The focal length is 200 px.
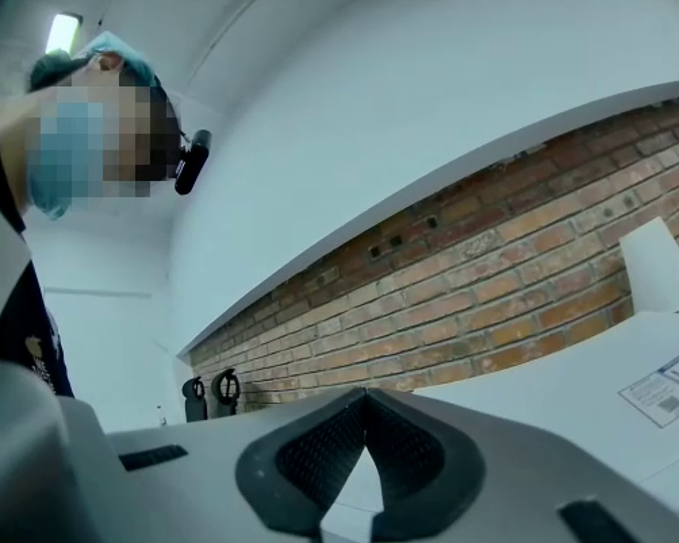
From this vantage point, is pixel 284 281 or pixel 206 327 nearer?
pixel 284 281

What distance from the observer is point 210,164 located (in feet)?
4.83

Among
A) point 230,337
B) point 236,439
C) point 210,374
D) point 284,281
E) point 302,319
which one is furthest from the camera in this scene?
point 210,374

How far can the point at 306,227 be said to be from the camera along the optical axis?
642 millimetres

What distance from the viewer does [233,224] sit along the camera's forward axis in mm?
992

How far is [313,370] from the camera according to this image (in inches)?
29.32

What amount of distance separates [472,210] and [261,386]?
1191 millimetres

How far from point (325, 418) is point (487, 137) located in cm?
55.6

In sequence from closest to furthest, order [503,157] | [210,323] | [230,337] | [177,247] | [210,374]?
[503,157]
[210,323]
[230,337]
[210,374]
[177,247]

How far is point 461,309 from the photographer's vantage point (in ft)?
1.52

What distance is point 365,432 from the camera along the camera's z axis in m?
0.09

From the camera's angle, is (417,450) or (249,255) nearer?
(417,450)

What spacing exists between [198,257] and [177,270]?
69.8 cm

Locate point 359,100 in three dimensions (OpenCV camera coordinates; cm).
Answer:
(5.1, -57.6, 58.6)

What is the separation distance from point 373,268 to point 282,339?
54.0cm

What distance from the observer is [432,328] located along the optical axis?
50.2cm

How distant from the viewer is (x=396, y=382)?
53.8 cm

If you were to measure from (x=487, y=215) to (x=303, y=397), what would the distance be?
92.3 cm

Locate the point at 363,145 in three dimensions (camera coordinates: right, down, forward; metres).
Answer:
(0.061, -0.367, 0.547)

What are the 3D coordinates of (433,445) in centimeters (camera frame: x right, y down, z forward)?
(3.1, 6.0, 5.2)

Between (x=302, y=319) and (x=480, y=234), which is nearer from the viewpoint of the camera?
(x=480, y=234)

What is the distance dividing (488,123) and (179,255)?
2.35m

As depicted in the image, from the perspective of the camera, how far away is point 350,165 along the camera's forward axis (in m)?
0.56
